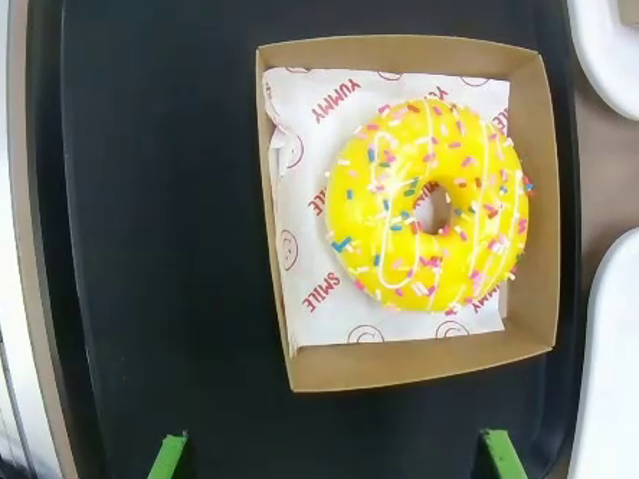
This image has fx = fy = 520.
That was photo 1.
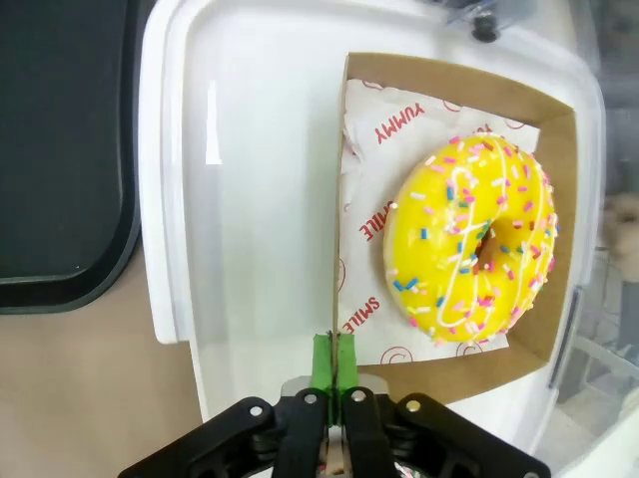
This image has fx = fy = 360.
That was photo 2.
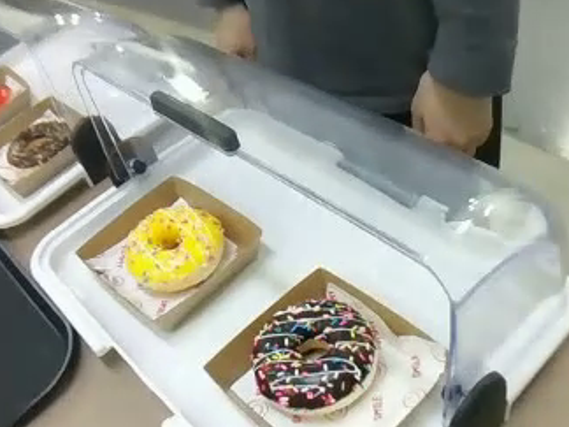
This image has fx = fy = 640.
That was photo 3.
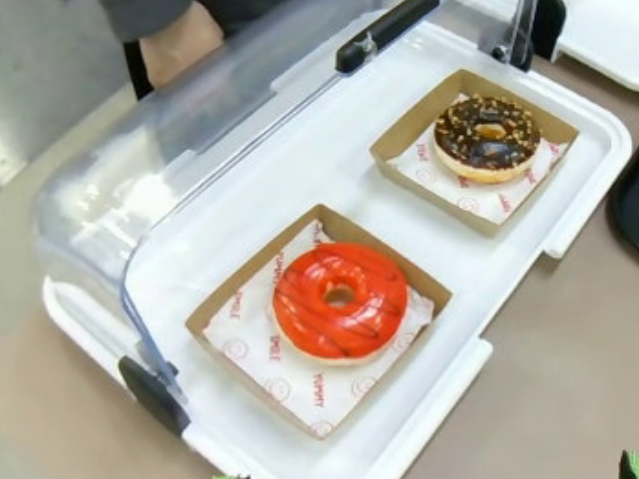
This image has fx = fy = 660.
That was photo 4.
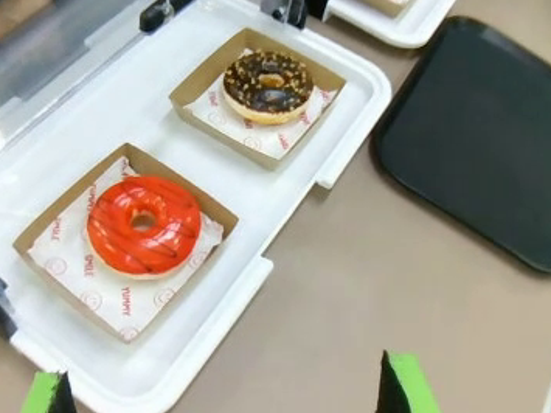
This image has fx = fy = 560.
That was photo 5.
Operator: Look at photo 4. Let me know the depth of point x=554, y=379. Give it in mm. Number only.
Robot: 457
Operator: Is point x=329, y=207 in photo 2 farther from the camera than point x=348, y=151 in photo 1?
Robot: no
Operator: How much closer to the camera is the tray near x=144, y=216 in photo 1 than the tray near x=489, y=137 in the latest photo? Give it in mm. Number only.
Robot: 404
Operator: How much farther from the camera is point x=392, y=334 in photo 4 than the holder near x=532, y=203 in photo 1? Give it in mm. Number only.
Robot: 216
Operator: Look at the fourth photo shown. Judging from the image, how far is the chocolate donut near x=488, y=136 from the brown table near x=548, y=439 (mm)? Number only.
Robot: 264
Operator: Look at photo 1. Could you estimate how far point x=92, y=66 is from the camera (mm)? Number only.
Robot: 221
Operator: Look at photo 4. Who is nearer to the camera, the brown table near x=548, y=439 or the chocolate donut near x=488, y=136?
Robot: brown table
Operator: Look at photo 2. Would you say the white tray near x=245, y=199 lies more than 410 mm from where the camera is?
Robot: no
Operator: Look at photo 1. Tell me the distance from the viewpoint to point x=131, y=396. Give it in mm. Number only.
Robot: 234
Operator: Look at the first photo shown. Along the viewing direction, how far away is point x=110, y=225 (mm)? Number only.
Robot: 227
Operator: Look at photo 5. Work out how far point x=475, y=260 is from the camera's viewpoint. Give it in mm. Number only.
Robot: 538
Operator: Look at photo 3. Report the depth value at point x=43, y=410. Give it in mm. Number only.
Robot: 507
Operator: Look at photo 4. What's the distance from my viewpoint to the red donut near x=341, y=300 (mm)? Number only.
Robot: 466
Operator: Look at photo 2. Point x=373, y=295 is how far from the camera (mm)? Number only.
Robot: 158
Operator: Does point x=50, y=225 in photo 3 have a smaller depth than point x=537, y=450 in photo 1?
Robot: no
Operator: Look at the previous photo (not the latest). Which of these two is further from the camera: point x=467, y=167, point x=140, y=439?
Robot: point x=467, y=167
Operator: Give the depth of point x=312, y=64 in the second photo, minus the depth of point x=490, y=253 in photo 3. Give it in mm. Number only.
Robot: -180
